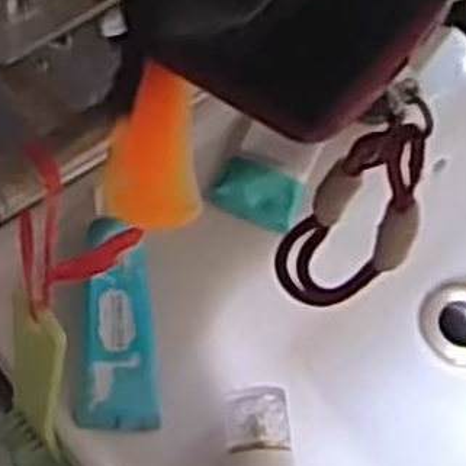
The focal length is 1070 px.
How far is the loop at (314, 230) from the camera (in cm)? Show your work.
Edges: (424, 128), (302, 303)
Actual size: about 8.4 cm
Apparent size = sqrt((424 - 302)^2 + (303 - 128)^2) = 213 px
Depth = focal length * actual size / apparent size = 1070 * 8.4 / 213 = 42.2 cm
